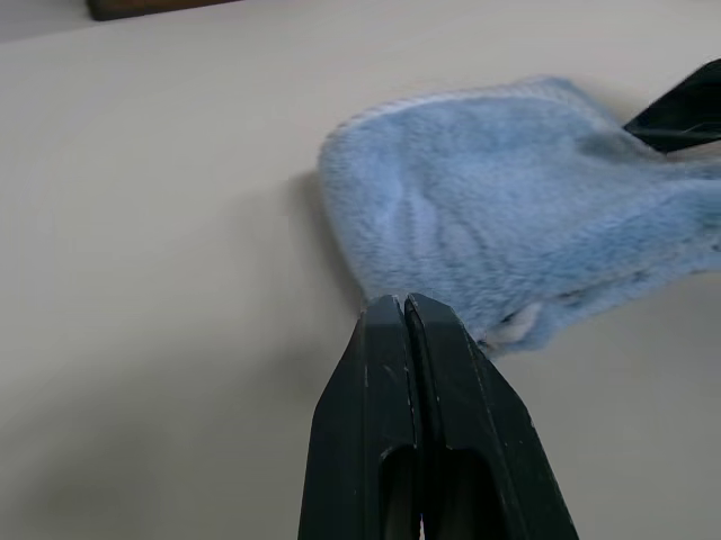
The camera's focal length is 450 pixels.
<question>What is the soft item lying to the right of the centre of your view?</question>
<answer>A light blue towel</answer>
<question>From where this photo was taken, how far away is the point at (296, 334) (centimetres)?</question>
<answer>about 15 centimetres</answer>
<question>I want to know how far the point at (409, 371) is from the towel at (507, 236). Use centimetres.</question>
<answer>about 9 centimetres</answer>
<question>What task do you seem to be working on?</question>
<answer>Folding or handling a cloth</answer>
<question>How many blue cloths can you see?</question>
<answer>There is one blue cloth.</answer>
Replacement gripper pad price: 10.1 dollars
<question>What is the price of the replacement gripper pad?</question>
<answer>10.1 dollars</answer>
